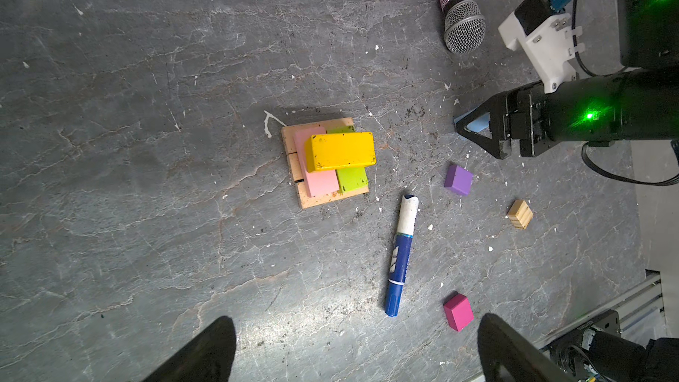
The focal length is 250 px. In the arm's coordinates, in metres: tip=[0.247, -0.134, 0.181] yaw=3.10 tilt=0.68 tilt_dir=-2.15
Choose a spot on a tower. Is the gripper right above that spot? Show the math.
Tower: pixel (329, 158)
Where the gripper would land: (289, 260)
Gap right in the image ≈ 0.022 m
Gap up in the image ≈ 0.086 m
Image right, in the arm's axes = (cos(yaw), sin(yaw)) = (cos(3.10), sin(3.10)) = (-0.999, 0.042)
Image up, in the arm's axes = (-sin(yaw), cos(yaw)) = (-0.042, -0.999)
Move = gap right × image right + gap up × image up = 0.022 × (-0.999, 0.042) + 0.086 × (-0.042, -0.999) = (-0.026, -0.085) m
New position = tip + move = (0.247, -0.134) + (-0.026, -0.085) = (0.221, -0.219) m
Distance to move = √((-0.026)² + (-0.085)²) = 0.089 m
Lined up (within 0.02 m)? 0.089 ≥ 0.02, so no
